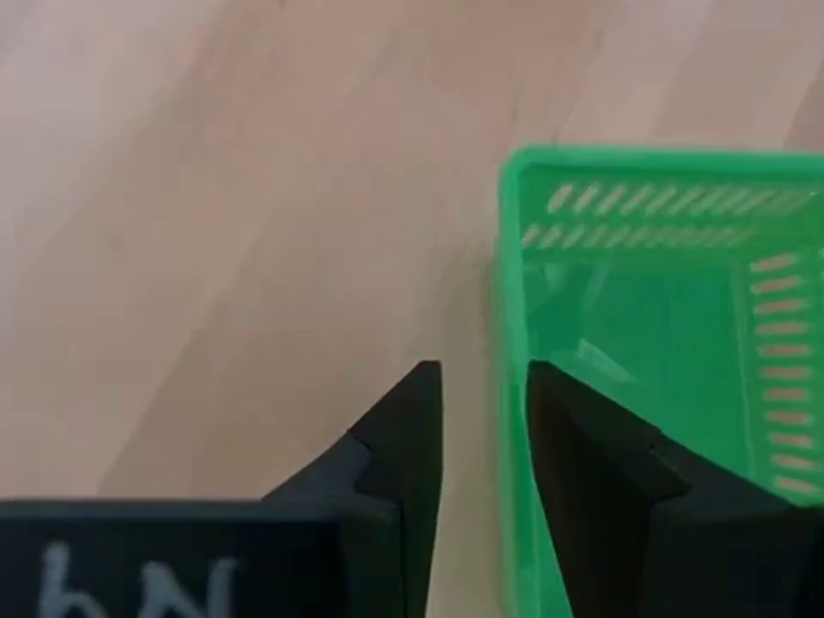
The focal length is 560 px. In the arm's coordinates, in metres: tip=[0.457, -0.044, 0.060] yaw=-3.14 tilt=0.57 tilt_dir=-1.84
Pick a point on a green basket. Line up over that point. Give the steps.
Green basket: pixel (718, 277)
Spot straight below the gripper: (425, 405)
Offset right in the image ≈ 0.099 m
Offset up in the image ≈ 0.044 m
Image right, in the arm's axes = (cos(yaw), sin(yaw)) = (cos(-3.14), sin(-3.14)) = (-1.000, -0.002)
Image up, in the arm's axes = (-sin(yaw), cos(yaw)) = (0.002, -1.000)
Move = offset right × image right + offset up × image up = 0.099 × (-1.000, -0.002) + 0.044 × (0.002, -1.000) = (-0.099, -0.044) m
Target = tip + move = (0.457, -0.044) + (-0.099, -0.044) = (0.358, -0.088) m
Length of the move = √((-0.099)² + (-0.044)²) = 0.108 m
Lined up before moving (within 0.02 m)? 0.108 ≥ 0.02, so no
